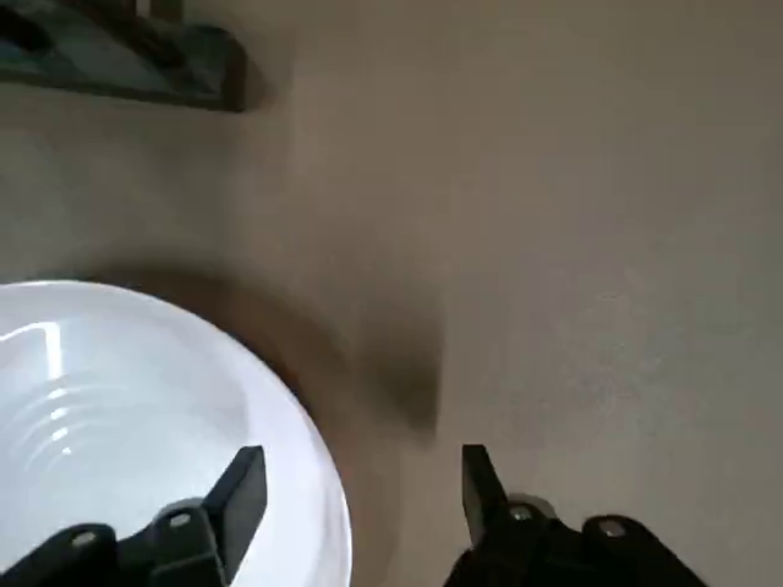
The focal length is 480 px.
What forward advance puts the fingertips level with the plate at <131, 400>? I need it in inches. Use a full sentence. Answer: The plate at <131, 400> lies ahead of the gripper tips, along the gripper axis, by 0.7 in.
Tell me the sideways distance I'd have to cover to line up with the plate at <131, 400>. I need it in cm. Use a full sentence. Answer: Seen from the wrist camera, the plate at <131, 400> is offset from the fingertips by 8.7 cm left.
